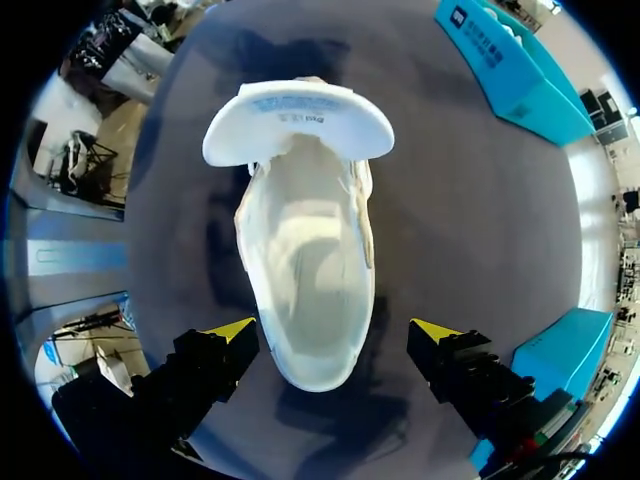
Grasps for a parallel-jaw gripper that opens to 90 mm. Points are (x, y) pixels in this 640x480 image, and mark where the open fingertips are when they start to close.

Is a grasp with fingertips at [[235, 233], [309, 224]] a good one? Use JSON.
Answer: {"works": true}

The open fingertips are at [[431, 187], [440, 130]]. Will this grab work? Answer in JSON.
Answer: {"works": false, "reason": "misses"}

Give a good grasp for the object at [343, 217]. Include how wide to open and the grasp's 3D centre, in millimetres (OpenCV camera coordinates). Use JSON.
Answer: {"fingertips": [[372, 171], [387, 112]], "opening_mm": 44, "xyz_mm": [27, -62, 109]}

